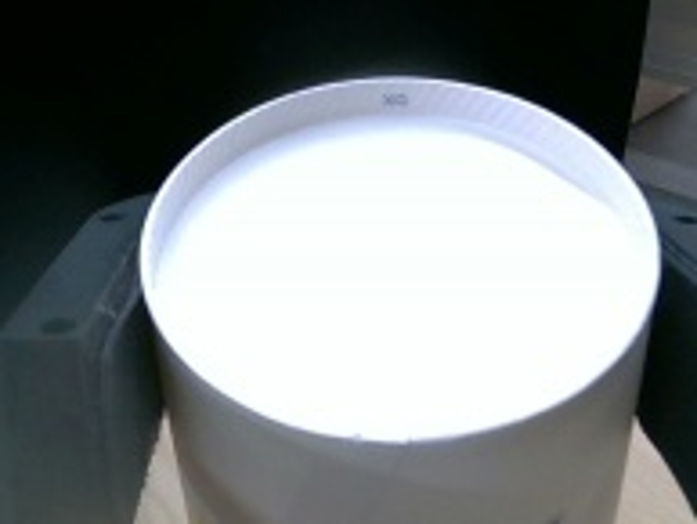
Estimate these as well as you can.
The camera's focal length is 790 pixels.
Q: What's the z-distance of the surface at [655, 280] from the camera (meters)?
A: about 0.081 m
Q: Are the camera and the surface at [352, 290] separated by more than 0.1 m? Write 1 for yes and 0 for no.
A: 0
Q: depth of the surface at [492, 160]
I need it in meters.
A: about 0.094 m
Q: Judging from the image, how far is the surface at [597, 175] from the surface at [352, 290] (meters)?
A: about 0.032 m
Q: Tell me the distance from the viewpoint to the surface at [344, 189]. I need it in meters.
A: about 0.092 m
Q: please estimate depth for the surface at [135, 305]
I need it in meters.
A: about 0.080 m
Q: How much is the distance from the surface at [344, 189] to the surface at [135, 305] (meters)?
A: about 0.028 m
